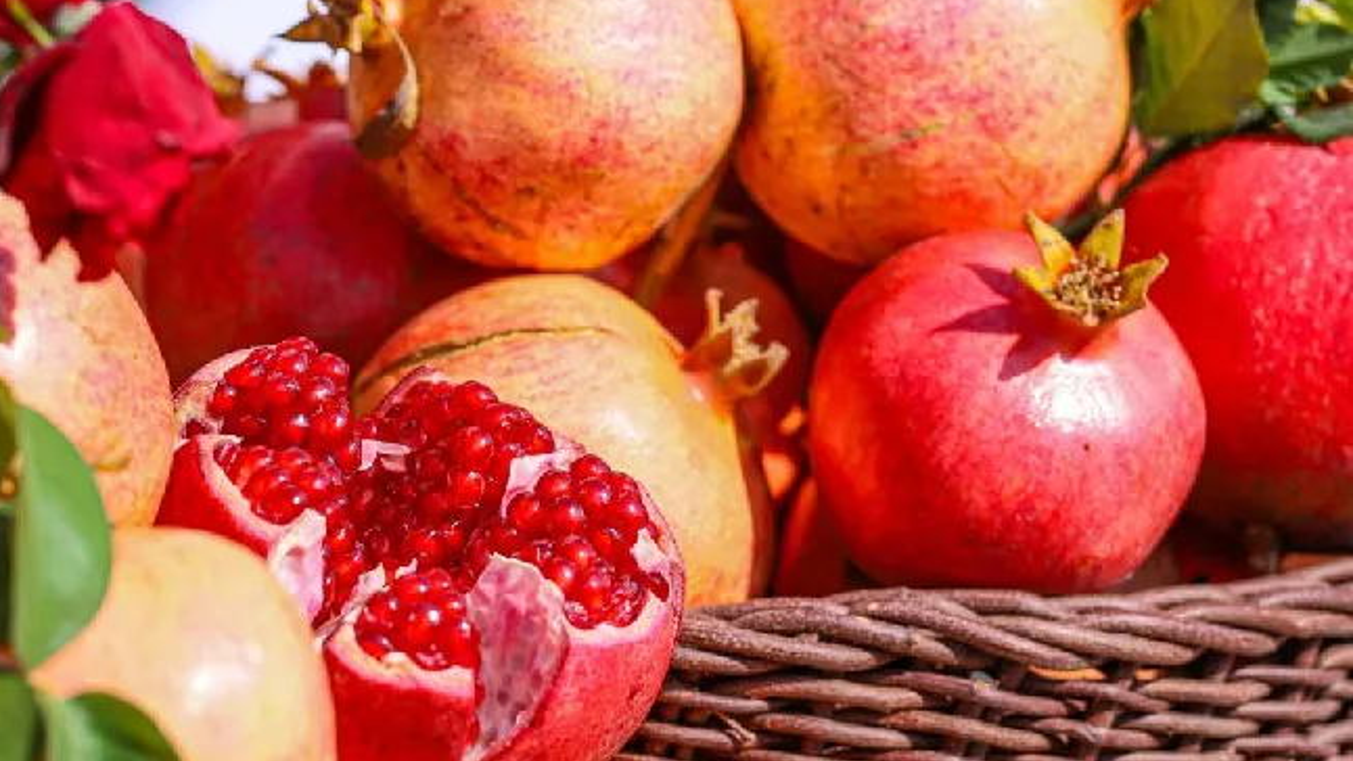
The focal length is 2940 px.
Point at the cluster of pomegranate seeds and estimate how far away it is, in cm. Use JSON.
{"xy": [421, 621], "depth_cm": 58.7}
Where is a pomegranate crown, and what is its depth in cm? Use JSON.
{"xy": [1088, 272], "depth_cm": 70.4}
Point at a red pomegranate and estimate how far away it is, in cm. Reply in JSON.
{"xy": [438, 578], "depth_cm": 60.4}
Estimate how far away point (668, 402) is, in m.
0.708
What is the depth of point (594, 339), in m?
0.715
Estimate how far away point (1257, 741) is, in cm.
70.8
